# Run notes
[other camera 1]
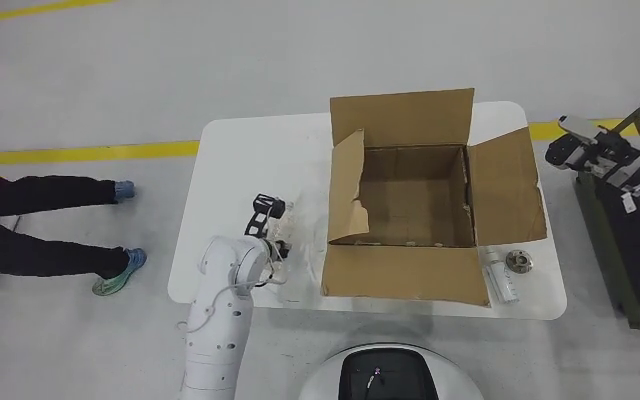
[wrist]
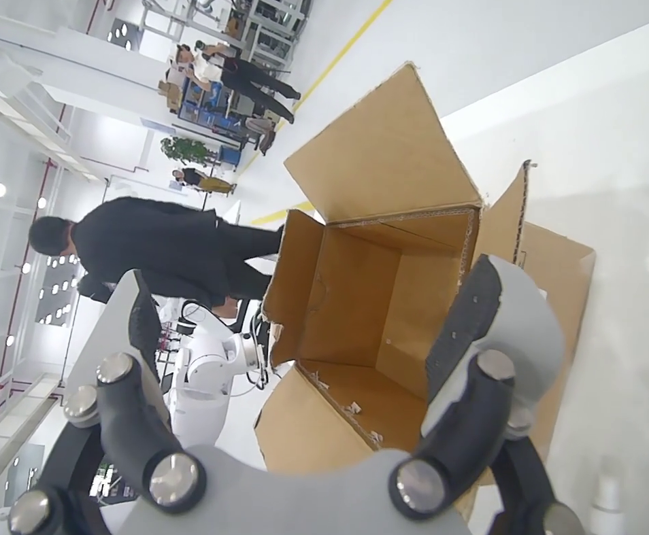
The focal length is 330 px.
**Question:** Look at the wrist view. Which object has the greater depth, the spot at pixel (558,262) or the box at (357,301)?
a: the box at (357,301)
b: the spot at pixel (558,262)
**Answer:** a

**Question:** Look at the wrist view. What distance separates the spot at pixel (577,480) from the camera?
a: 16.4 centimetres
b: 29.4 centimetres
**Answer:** b

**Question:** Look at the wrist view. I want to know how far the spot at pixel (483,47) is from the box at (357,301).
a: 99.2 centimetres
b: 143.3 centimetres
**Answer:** b

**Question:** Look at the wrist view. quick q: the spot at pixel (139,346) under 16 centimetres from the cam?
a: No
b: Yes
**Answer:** b

